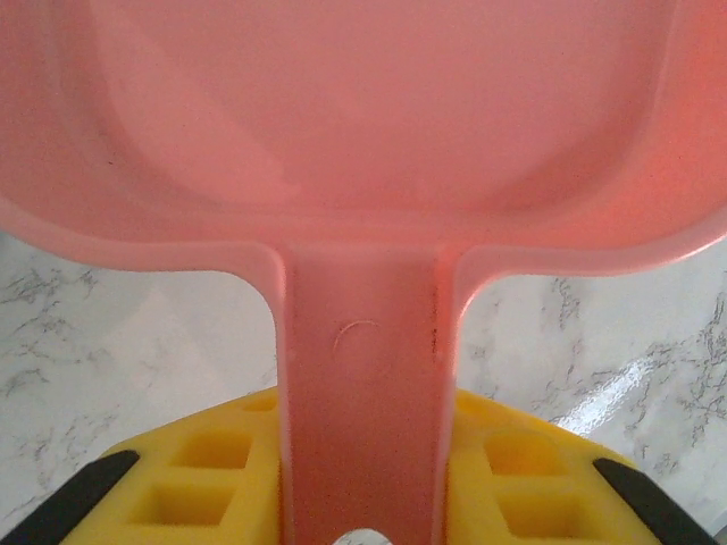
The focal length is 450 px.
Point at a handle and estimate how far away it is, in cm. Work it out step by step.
Position in the image: (367, 328)
Edge pixels: (281, 396), (452, 396)
Size in pixels = 452 - 281 = 171 px
Actual size ≈ 2.5 cm
Depth = focal length * actual size / size in pixels = 450 * 2.5 / 171 = 6.6 cm
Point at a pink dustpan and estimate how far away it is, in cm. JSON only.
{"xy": [375, 158], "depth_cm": 9.0}
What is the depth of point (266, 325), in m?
0.275
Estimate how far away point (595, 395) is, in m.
0.274
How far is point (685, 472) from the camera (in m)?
0.268
